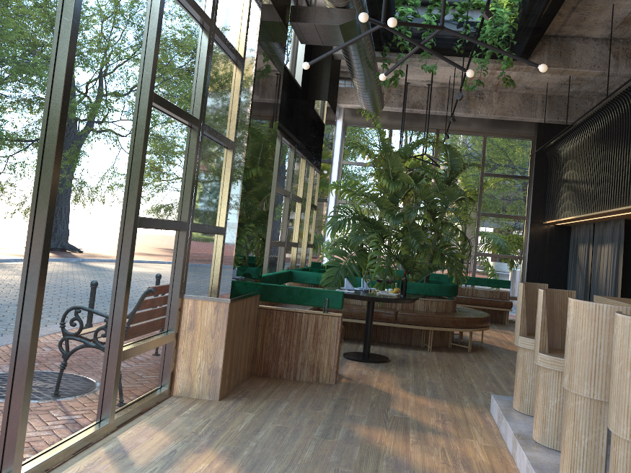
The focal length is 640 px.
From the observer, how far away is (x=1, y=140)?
2.84 metres

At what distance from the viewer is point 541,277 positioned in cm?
1242

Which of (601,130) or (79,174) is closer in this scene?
(79,174)

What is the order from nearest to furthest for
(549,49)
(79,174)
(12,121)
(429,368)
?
1. (12,121)
2. (79,174)
3. (429,368)
4. (549,49)

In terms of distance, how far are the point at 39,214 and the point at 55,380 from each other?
940 millimetres

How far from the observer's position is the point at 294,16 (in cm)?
601

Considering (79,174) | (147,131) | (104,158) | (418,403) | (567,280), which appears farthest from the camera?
(567,280)

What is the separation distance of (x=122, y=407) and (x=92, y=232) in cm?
134

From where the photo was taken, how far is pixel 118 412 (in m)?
4.35

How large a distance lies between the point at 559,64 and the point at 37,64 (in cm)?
743

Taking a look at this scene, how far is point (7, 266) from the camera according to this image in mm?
3003

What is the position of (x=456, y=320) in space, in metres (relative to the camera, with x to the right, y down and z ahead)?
(1.84, 1.09, 8.29)

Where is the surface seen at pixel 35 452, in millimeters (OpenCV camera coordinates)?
(-1412, 1090, 3431)

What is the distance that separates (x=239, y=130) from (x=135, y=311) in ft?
5.28

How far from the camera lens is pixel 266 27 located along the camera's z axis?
530 cm

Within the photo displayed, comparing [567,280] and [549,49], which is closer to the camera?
[549,49]

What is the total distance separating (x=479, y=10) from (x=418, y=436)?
6600 mm

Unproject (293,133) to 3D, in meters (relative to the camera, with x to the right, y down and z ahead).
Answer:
(-0.28, -1.36, 8.38)

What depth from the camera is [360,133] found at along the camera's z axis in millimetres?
13225

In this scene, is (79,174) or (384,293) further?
(384,293)

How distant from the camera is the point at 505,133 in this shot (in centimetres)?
1269

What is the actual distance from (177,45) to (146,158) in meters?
0.92

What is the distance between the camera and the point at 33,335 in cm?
317
